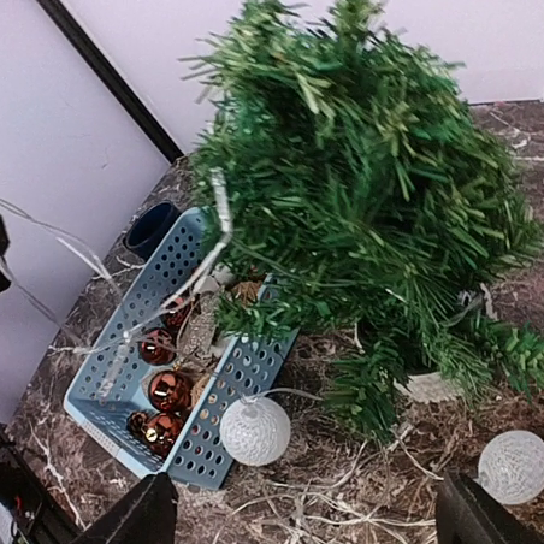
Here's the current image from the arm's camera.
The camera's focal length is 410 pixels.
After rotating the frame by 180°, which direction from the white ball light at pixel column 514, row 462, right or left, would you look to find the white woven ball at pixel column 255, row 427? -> right
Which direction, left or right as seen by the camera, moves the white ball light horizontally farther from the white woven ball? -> right
